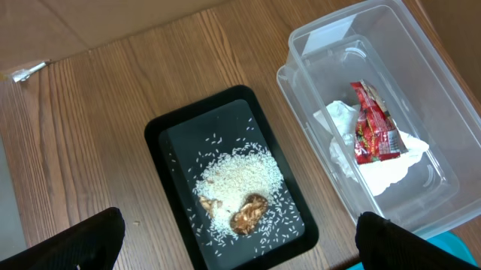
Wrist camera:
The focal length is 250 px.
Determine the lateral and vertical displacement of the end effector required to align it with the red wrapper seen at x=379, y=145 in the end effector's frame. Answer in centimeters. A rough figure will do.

It's 20 cm right and 10 cm down.

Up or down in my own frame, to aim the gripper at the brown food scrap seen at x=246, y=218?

Move the gripper down.

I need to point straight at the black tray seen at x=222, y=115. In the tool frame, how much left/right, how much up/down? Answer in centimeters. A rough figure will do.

It's 3 cm left and 8 cm down in the gripper's frame.

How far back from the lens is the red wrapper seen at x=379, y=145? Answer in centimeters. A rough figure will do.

Somewhere near 36 cm.

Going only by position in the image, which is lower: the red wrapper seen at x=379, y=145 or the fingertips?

The fingertips are lower in the image.

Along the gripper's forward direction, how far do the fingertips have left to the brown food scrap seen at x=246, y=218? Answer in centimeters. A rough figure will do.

Close to 21 cm.

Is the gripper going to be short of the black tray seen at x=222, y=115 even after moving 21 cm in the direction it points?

yes

